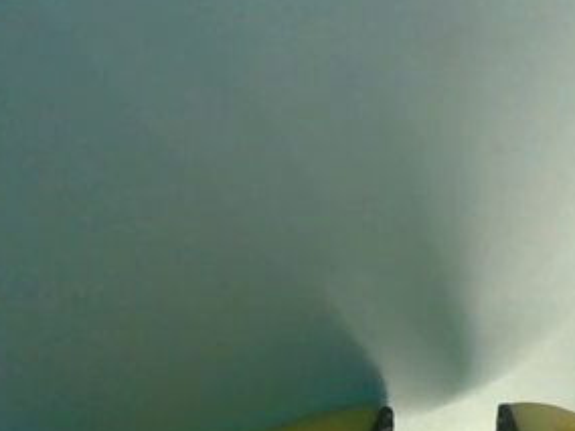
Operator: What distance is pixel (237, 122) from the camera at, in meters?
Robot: It's about 0.062 m away.
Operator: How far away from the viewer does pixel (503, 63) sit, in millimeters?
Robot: It's 71 mm away.
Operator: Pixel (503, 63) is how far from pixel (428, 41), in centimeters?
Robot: Roughly 1.0 cm.
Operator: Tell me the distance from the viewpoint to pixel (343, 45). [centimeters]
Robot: Maybe 6.3 cm.
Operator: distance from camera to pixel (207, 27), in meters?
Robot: Depth: 0.057 m.
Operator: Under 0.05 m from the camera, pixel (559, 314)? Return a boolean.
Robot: false
